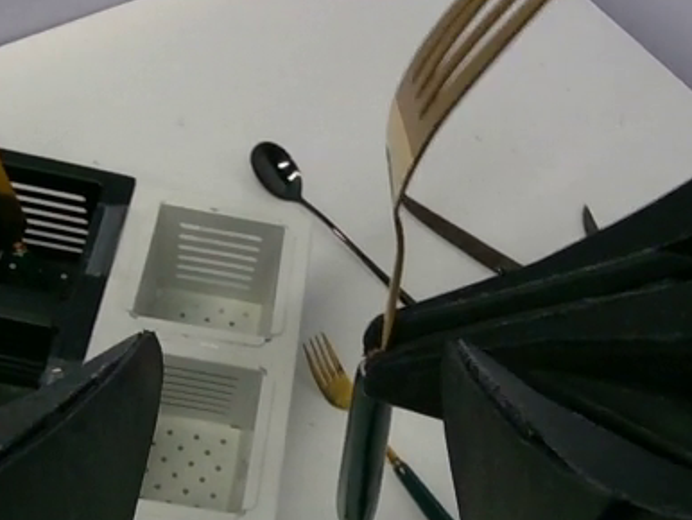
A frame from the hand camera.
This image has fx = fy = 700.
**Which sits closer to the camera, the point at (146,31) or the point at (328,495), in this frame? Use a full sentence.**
In this photo, of the point at (146,31) and the point at (328,495), the one closer to the camera is the point at (328,495).

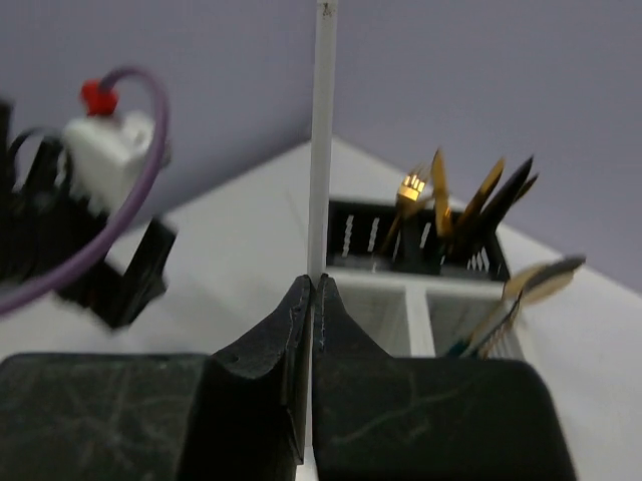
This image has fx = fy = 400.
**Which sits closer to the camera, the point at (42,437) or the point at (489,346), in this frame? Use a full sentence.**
In this photo, of the point at (42,437) and the point at (489,346), the one closer to the camera is the point at (42,437).

